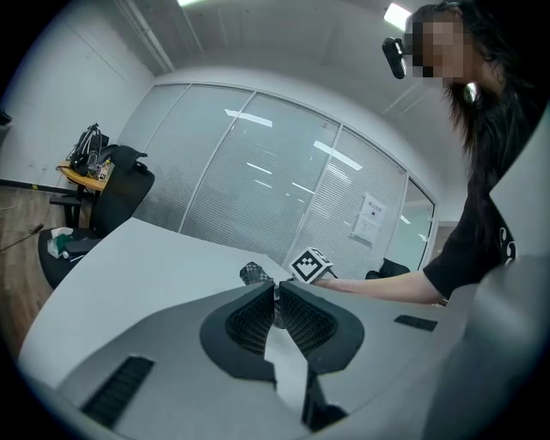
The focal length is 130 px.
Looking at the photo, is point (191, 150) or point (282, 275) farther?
point (191, 150)

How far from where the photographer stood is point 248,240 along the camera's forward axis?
1.156 metres

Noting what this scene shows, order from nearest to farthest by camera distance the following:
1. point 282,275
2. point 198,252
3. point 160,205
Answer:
1. point 198,252
2. point 282,275
3. point 160,205

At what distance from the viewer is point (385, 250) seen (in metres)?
1.200

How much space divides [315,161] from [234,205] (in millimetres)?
887

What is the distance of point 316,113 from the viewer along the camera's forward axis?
1.182m

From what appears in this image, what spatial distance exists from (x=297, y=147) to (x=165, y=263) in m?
1.328

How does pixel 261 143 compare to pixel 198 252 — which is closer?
pixel 198 252

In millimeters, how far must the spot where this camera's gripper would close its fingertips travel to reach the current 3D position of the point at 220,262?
564

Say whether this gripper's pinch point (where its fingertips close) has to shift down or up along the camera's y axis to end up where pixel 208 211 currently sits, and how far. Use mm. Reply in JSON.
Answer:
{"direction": "up", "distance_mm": 123}

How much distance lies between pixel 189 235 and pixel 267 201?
0.835 meters

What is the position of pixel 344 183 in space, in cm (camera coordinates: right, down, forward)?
(68.0, -35.7, 118.4)

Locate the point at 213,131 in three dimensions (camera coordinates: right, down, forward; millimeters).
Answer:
(-656, -920, 1138)

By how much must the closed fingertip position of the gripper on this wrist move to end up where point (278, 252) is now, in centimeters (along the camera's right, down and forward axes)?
(1.1, 25.0, 105.5)

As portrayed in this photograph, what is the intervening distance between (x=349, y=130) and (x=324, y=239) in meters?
1.263

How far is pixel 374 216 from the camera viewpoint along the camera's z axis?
1.188 meters

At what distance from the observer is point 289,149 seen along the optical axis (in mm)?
1169

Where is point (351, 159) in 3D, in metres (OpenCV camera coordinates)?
(0.803, -0.634, 1.189)

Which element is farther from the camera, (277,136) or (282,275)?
(277,136)

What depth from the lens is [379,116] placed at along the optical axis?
1219 mm

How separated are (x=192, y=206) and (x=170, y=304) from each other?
43.53 inches

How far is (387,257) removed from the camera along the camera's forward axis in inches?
47.01

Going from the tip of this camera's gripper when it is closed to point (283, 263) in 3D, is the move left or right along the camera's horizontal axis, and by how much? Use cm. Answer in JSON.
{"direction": "right", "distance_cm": 5.9}

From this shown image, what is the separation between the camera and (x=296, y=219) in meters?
1.172

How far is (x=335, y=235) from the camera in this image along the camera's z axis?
3.866ft

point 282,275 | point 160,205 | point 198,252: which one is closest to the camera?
point 198,252

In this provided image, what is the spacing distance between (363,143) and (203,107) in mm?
1905
